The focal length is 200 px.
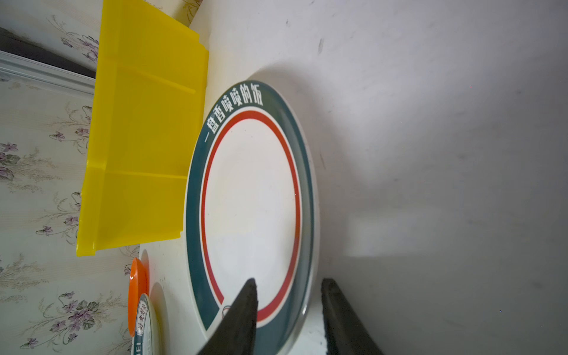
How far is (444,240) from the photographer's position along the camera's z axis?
6.6 centimetres

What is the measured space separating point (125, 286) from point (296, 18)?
750mm

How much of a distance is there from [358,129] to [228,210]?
125 mm

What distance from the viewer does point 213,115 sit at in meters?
0.177

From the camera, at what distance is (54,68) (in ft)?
1.569

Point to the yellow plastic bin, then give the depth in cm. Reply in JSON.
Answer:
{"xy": [144, 138], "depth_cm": 20.1}

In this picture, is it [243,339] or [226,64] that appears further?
[226,64]

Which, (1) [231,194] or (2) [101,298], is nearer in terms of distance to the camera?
(1) [231,194]

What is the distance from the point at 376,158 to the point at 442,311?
5.4cm

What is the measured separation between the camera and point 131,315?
0.457m

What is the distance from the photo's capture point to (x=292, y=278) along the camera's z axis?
0.103 metres

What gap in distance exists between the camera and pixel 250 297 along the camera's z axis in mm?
80

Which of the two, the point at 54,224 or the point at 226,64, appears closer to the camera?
the point at 226,64

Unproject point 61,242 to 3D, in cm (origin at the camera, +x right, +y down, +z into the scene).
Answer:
(-56.4, 15.5, 49.4)

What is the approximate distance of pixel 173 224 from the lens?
0.228m

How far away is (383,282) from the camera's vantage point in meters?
0.080

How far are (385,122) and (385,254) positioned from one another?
50 millimetres

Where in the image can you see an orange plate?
(135, 285)

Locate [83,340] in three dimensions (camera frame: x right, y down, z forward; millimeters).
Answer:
(-517, 388, 502)
